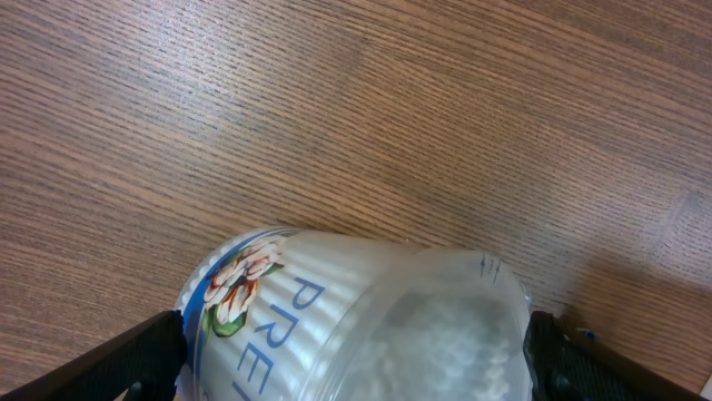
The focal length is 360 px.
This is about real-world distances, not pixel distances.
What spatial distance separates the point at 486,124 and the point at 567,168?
4.4 centimetres

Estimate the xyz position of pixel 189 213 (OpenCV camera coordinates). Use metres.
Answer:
(-0.073, 0.005, 0.156)

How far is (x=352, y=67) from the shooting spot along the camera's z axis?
5.90 inches

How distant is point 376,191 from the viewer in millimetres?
159

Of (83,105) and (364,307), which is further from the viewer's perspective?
(83,105)

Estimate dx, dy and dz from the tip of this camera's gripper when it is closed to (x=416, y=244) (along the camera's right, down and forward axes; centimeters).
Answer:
(2.8, -1.4, 6.9)

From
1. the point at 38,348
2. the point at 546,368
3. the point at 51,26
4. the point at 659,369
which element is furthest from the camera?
the point at 659,369

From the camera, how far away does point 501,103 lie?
15.6 cm

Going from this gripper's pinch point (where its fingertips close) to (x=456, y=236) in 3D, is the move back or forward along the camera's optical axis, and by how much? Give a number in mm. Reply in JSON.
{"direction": "forward", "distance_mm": 70}

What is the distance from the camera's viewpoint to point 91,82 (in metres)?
0.145

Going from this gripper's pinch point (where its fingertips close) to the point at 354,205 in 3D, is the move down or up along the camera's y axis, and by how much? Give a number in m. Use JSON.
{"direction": "up", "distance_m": 0.032}

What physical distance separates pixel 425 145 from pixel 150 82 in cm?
11.7

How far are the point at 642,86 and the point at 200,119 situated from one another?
0.193 m

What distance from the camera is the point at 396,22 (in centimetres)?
14.8

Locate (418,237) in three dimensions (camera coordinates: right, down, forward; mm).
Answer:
(28, 16, 164)

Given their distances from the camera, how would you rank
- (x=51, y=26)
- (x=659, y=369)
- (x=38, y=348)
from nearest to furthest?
1. (x=51, y=26)
2. (x=38, y=348)
3. (x=659, y=369)

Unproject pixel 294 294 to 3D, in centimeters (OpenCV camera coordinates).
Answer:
(-1.7, 2.4, 9.5)

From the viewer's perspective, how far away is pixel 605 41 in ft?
0.507

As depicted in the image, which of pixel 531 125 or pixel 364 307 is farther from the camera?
pixel 531 125

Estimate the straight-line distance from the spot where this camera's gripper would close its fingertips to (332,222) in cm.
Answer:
7.0

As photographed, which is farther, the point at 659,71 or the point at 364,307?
the point at 659,71

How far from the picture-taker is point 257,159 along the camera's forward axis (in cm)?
15.4

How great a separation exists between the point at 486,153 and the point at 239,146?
0.107m

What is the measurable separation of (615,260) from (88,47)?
0.820 ft

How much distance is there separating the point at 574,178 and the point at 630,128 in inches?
1.31

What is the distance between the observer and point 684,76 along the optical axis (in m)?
0.159

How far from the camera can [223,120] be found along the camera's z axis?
150 millimetres
